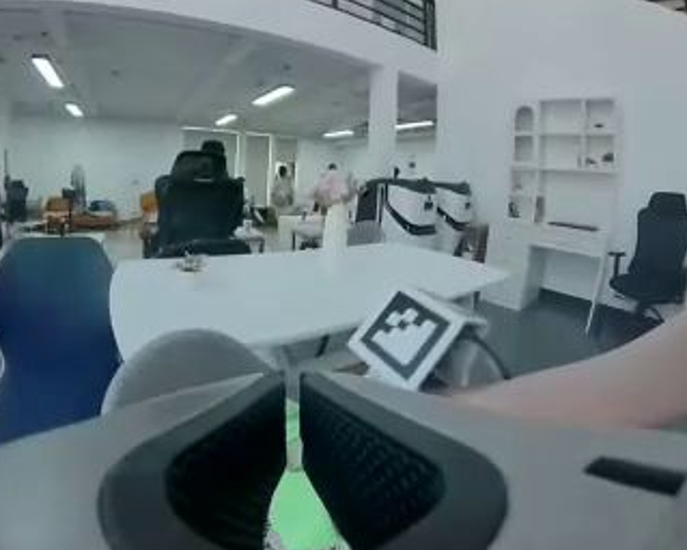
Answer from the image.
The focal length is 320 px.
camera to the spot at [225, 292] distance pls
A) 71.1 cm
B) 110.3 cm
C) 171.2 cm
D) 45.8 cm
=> A) 71.1 cm
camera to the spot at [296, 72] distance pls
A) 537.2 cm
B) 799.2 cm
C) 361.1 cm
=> C) 361.1 cm
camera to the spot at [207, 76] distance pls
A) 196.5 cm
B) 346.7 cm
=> B) 346.7 cm
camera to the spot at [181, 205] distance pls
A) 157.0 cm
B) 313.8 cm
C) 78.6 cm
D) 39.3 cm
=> A) 157.0 cm
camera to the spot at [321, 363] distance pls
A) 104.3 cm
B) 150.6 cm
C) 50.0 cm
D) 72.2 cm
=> A) 104.3 cm
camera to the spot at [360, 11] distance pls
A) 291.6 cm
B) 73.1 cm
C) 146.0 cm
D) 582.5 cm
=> A) 291.6 cm
